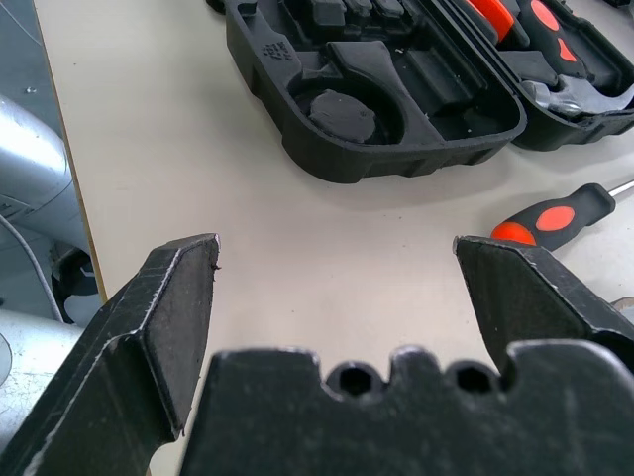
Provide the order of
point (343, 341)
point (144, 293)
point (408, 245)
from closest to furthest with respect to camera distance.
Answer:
1. point (144, 293)
2. point (343, 341)
3. point (408, 245)

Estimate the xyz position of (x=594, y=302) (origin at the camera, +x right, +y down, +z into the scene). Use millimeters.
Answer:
(46, 11, 63)

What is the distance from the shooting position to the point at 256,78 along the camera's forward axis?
0.186 meters

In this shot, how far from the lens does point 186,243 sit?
0.087m

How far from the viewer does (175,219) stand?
5.98 inches

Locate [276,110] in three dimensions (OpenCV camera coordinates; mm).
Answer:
(-16, -55, 177)

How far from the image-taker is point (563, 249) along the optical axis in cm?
21.0

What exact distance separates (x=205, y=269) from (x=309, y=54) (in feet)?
0.497

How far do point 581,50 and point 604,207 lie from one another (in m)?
0.160

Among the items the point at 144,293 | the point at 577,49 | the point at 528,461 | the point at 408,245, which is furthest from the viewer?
the point at 577,49

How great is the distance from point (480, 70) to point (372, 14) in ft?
0.243

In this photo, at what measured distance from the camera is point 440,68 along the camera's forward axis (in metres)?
0.236

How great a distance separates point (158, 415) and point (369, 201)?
138 mm

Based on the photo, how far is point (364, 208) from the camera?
0.182 m

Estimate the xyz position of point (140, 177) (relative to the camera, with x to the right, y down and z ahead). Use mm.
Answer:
(-70, -23, 158)

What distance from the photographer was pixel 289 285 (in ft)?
0.493

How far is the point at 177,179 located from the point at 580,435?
0.153 meters

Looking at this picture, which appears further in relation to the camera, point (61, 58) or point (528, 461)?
point (61, 58)

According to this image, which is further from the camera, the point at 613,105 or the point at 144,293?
the point at 613,105

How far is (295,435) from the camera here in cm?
4.2

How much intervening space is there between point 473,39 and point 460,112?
0.172 feet

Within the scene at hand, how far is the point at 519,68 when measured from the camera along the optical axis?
0.250m

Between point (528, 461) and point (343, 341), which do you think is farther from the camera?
point (343, 341)
